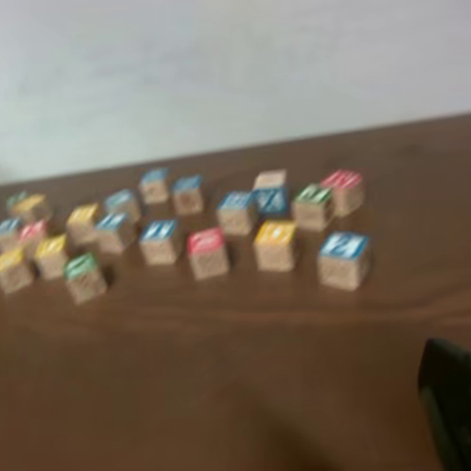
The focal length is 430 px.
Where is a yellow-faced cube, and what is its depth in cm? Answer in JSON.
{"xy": [275, 244], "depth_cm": 35.6}
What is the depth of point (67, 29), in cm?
56.8
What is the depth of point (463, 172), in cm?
42.5
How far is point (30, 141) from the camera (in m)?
0.68
